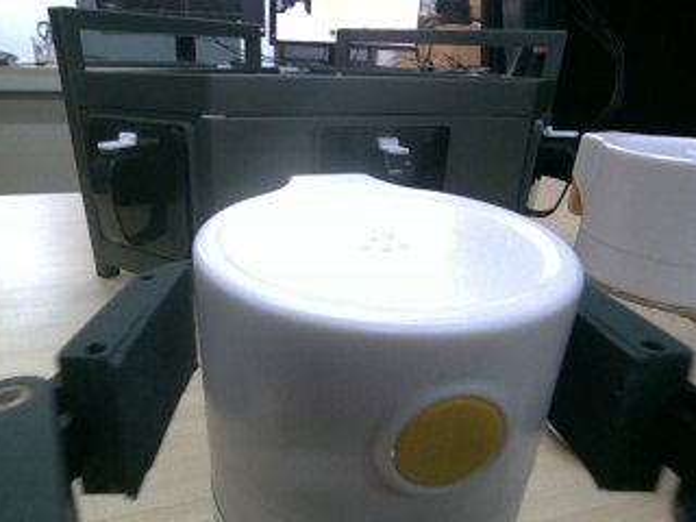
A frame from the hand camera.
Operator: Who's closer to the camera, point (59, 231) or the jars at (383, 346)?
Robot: The jars at (383, 346).
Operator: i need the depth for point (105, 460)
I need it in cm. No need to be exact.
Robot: 7 cm.
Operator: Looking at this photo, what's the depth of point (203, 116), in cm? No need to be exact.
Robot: 21 cm.
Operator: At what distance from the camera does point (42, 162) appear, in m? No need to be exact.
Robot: 1.40 m.
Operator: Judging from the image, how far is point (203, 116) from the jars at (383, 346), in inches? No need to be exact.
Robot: 7 in.
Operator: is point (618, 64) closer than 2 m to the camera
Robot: Yes.
